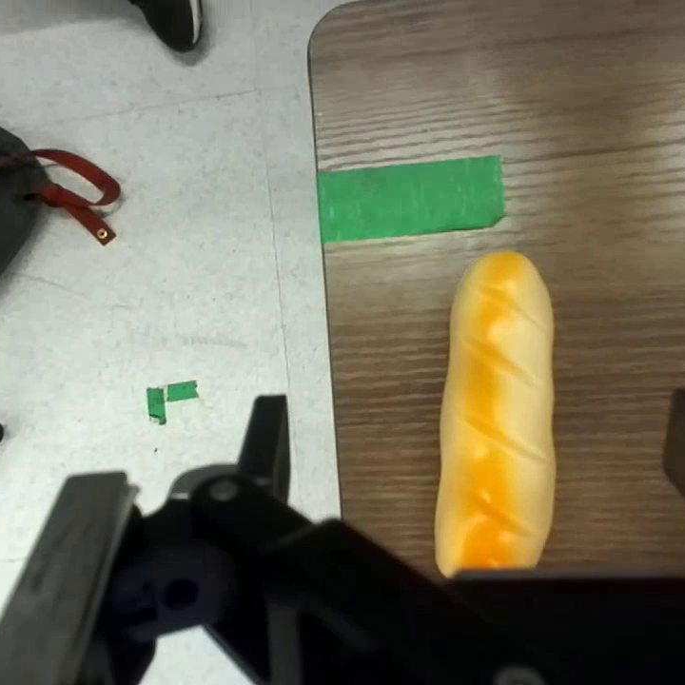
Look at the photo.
From the image, the width of the green tape strip at 438,196 is estimated at twenty-four millimetres.
The distance separating the green tape strip at 438,196 and the bread at 497,405 is roughly seventy-eight millimetres.
Measured end to end, the green tape strip at 438,196 is approximately sixty-two millimetres.
The estimated depth of the green tape strip at 438,196 from the camera is two hundred thirty-four millimetres.
